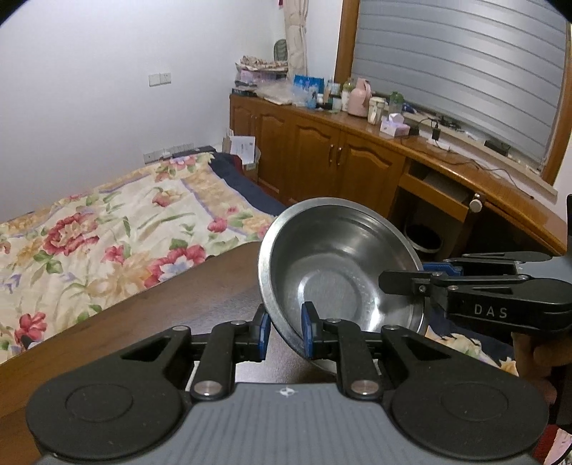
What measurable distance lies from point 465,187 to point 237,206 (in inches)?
39.61

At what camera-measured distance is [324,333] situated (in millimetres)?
112

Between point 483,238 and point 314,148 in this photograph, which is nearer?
point 483,238

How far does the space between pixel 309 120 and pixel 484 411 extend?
1.553 meters

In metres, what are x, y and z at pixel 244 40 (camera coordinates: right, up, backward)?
(-0.365, 1.690, -1.650)

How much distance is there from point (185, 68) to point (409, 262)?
6.814 ft

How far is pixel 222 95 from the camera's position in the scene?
6.091ft

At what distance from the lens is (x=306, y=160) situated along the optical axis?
1539 mm

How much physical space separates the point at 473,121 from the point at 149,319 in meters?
1.617

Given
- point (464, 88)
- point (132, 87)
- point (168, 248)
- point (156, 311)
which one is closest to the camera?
point (156, 311)

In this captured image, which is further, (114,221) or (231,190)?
(231,190)

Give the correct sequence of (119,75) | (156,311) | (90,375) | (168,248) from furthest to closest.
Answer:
(119,75) > (168,248) > (156,311) > (90,375)

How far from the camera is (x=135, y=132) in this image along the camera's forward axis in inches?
61.73

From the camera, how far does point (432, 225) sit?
4.706 feet

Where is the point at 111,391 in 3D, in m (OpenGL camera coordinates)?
(-0.044, -0.036, -0.048)

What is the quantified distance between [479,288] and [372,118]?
4.610 feet

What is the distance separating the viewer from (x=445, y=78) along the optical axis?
107.5 cm

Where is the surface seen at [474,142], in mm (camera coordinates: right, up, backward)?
(961, 545, -1050)

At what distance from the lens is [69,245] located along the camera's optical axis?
0.710 m

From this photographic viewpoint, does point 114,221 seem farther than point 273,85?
No

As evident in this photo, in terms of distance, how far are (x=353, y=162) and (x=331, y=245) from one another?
3.882 feet

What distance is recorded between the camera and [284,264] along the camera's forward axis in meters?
0.192

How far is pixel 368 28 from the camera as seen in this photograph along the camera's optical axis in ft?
4.090
